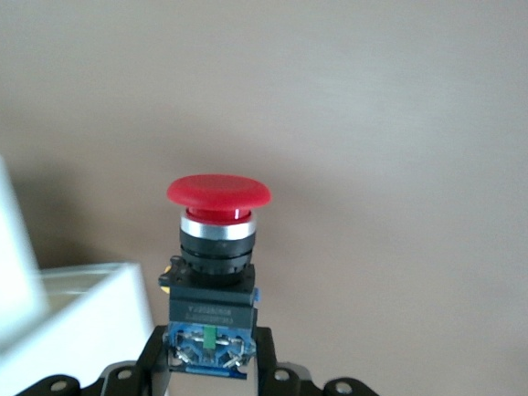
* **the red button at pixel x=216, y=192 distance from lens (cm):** 12.7
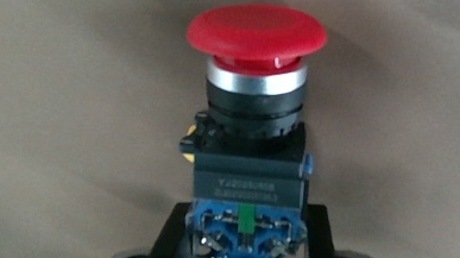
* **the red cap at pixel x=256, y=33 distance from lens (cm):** 12.3
